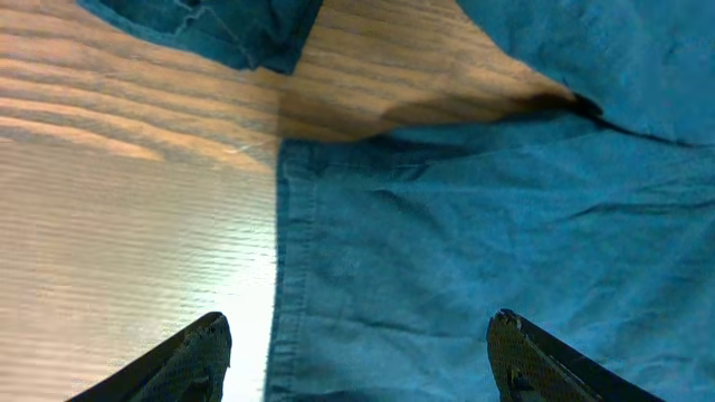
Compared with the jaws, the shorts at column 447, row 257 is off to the right.
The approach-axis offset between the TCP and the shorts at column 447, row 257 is 12cm.
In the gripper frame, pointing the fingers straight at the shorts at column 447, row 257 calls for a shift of 6cm right and 6cm down.
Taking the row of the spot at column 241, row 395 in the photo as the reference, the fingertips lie above it.
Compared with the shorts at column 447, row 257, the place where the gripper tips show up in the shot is lower.
